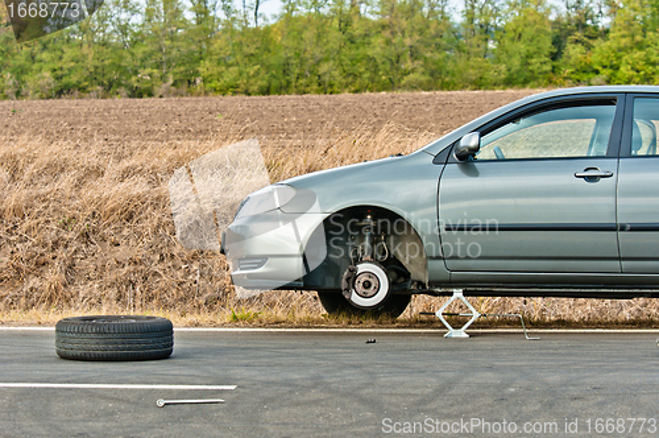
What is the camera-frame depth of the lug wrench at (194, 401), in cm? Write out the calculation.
Opposite edges: (155, 402), (224, 402)
Physical size across the view ≈ 34.9 cm
Size in the image = 224 - 155 = 69 px
Focal length ≈ 1440 px
Distance from the camera = focal length * physical size / size in the image = 1440 * 34.9 / 69 = 728.3 cm
